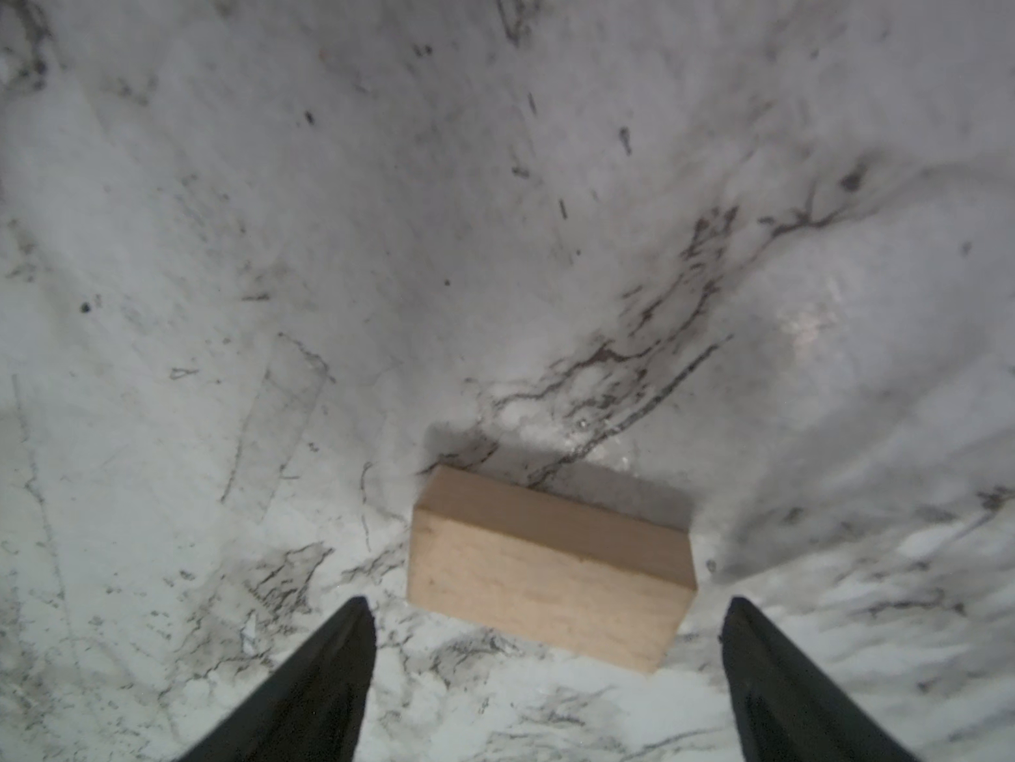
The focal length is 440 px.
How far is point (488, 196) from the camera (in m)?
0.074
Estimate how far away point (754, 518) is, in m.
0.094
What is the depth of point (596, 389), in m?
0.087
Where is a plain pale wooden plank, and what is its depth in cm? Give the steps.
Position in the image: (557, 571)
Edges: (413, 529), (687, 609)
Apparent size = sqrt((687 - 413)^2 + (609 - 529)^2) = 285 px
True size ≈ 5.8 cm
Distance = focal length * true size / apparent size = 440 * 5.8 / 285 = 9.0 cm
